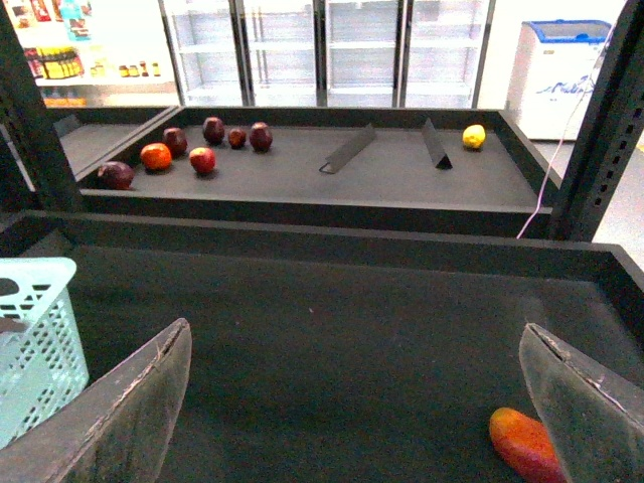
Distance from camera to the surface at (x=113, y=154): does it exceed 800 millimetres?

Yes

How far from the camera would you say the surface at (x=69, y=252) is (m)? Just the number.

0.867

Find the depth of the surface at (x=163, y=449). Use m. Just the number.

0.086

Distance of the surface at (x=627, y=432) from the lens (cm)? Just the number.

6.8

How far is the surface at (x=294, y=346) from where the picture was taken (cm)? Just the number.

62.8

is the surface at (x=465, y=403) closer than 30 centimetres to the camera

No

